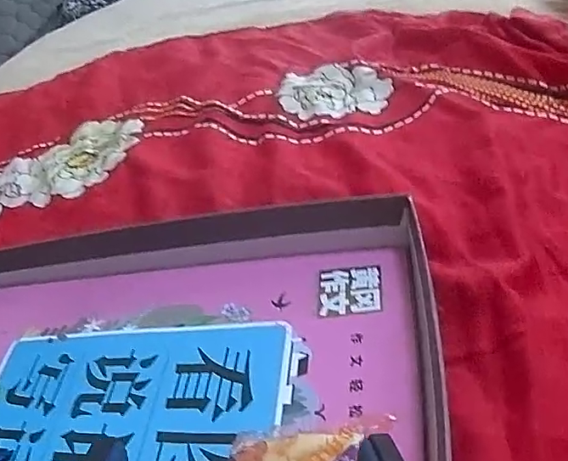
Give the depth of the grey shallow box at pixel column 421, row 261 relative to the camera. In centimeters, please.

22.2 cm.

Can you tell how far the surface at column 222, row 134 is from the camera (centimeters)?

39.3 cm.

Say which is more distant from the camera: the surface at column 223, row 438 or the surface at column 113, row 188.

The surface at column 113, row 188.

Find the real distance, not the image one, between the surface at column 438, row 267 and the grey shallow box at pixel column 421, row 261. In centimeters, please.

3.3 cm.

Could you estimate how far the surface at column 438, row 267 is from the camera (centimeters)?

25.0 cm.

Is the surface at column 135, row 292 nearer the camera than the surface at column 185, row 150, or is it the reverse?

The surface at column 135, row 292.

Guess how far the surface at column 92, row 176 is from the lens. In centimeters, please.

40.1 cm.

